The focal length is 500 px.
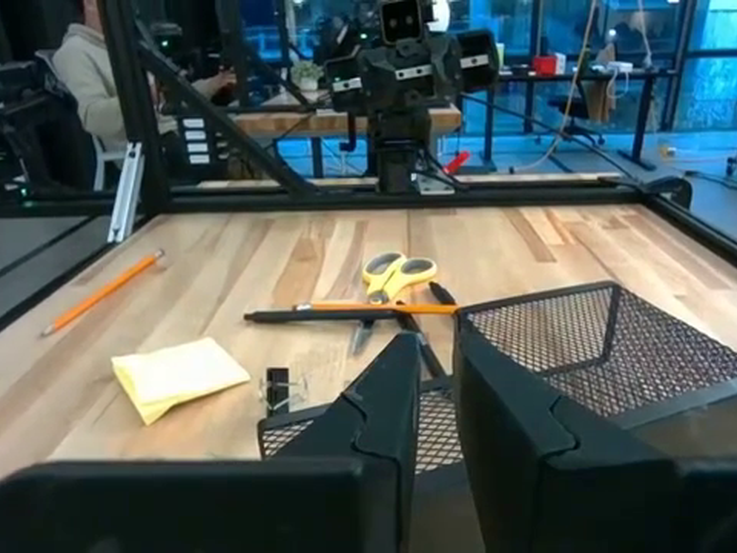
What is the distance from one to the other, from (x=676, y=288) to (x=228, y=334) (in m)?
0.429

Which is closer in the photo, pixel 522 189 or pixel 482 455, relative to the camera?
pixel 482 455

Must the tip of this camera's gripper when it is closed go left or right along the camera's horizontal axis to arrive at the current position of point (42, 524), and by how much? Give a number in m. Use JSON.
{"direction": "left", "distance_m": 0.041}

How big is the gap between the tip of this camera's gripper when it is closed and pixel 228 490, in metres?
0.077

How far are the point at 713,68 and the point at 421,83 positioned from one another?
3.582 m

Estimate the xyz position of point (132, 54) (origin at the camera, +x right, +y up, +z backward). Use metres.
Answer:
(-0.296, 0.280, -0.643)

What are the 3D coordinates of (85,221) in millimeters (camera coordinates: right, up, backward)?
(-394, 76, -716)

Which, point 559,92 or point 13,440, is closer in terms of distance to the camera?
point 13,440

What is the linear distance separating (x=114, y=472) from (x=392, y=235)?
0.606m

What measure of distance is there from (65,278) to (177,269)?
11.7cm

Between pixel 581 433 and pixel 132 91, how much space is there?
0.730 metres

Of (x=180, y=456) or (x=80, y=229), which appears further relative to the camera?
(x=80, y=229)

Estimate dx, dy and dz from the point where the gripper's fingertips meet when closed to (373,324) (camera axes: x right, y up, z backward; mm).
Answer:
(-11, -24, -334)

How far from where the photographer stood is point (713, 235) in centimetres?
55.8

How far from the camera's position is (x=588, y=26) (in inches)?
119.20

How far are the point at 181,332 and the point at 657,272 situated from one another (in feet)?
1.550

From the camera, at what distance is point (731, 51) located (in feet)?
10.062

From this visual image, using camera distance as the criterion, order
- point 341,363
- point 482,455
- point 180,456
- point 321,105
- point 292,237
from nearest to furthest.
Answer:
point 482,455
point 180,456
point 341,363
point 292,237
point 321,105

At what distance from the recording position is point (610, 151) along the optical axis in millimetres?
3247

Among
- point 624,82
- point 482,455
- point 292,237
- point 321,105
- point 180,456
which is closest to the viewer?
point 482,455

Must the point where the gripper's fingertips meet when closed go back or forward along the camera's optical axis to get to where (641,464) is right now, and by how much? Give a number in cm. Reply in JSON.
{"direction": "back", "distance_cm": 6.9}

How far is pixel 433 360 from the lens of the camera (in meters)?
0.384

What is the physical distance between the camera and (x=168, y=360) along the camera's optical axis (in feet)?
1.337

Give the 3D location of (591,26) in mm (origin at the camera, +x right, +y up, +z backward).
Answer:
(1406, 1569, -3040)

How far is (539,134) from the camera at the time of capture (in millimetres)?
3202

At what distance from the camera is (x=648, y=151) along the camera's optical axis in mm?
3328

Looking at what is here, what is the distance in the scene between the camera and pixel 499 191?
2.385 ft
